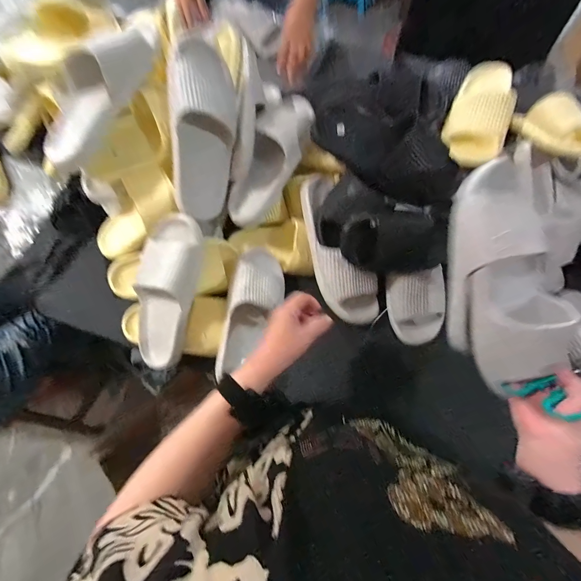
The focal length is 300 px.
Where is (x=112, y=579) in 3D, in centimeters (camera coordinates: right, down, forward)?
(-9.7, 15.8, 16.3)

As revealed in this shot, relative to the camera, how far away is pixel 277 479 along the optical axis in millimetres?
213

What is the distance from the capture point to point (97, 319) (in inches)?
26.64

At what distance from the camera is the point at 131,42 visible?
441 millimetres

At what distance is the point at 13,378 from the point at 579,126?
1.375 metres

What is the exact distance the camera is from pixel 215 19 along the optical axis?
0.862 meters

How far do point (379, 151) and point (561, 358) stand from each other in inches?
16.04

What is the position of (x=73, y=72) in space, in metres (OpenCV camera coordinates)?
(-0.340, -0.343, 0.468)

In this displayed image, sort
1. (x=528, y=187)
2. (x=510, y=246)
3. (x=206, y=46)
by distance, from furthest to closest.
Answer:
(x=528, y=187)
(x=206, y=46)
(x=510, y=246)

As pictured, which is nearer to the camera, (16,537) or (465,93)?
(465,93)

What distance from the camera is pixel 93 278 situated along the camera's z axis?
669mm

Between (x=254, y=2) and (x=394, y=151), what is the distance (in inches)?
28.56

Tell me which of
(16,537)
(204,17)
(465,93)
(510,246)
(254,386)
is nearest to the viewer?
(254,386)

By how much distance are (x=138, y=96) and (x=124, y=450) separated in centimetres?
92.2

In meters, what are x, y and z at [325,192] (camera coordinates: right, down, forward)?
(0.069, -0.194, 0.592)

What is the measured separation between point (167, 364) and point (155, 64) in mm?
488

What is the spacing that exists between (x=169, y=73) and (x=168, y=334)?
0.416 m

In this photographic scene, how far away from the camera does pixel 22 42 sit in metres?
0.513

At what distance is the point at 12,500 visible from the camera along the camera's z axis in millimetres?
1176

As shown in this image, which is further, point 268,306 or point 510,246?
point 268,306

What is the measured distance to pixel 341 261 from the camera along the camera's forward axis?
52.8cm

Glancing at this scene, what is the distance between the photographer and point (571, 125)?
1.765ft

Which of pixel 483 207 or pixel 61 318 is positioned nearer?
pixel 483 207
